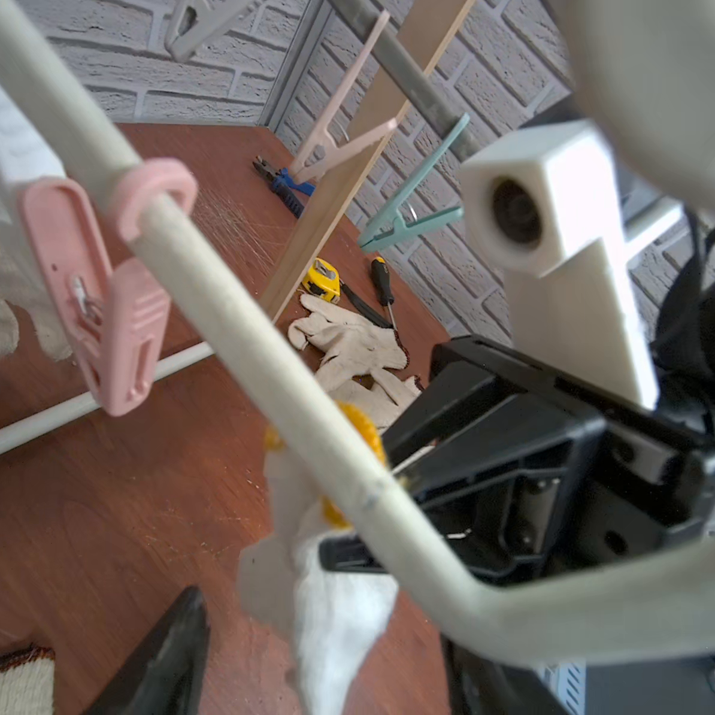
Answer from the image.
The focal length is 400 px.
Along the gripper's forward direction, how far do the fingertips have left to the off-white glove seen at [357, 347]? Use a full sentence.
Along the gripper's pointing direction, the off-white glove seen at [357, 347] lies ahead of the fingertips by 15.7 inches.
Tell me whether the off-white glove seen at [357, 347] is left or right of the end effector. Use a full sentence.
To reach the off-white glove seen at [357, 347], the hand has to go right.
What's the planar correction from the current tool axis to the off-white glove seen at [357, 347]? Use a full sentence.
In the tool frame, pointing the fingers straight at the off-white glove seen at [357, 347] calls for a shift of 1.5 inches right and 4.7 inches down.
